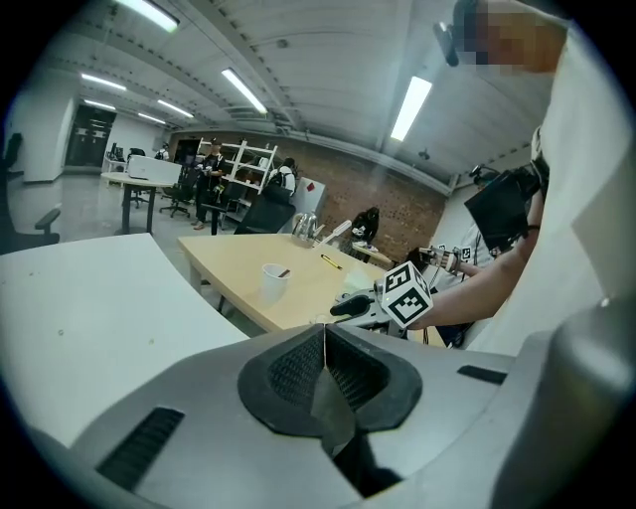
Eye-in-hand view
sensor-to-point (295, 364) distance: 7 centimeters.
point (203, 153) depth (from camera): 305 centimeters.
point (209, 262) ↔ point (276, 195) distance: 114 centimeters.
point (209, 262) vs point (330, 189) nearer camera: Point (209, 262).
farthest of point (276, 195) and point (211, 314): Point (276, 195).
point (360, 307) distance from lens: 31 centimeters.
